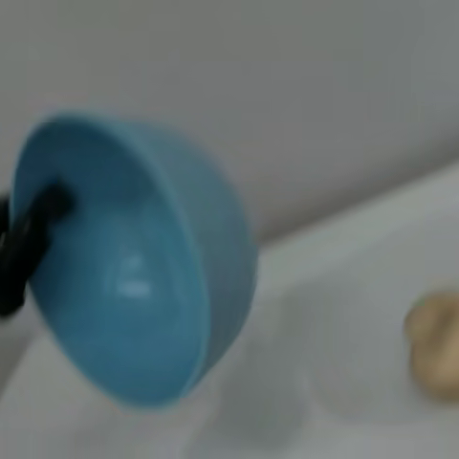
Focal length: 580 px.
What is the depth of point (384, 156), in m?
0.466
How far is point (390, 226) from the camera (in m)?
0.449
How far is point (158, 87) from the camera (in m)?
0.476
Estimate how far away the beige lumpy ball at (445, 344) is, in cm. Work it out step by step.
Real size ~ 5.4 cm
Edges: (445, 293), (445, 400)
Size in pixels = 400 - 293 = 107 px
Depth = focal length * real size / size in pixels = 580 * 5.4 / 107 = 29.3 cm
